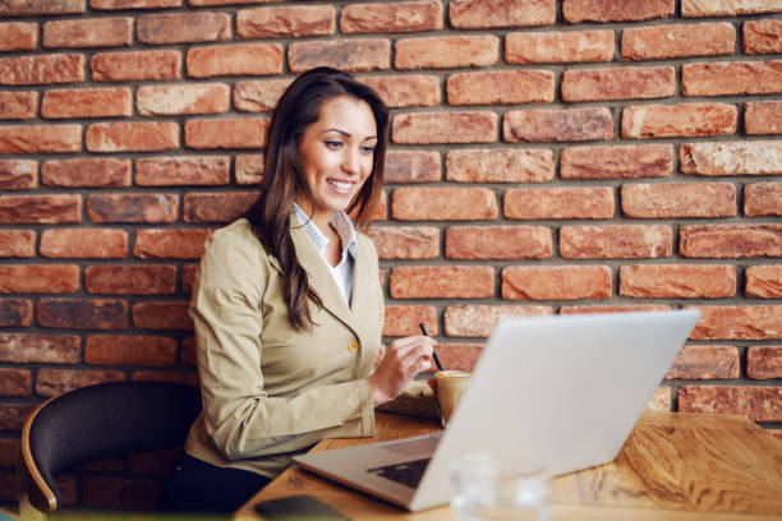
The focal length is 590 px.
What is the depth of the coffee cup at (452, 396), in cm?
104.8
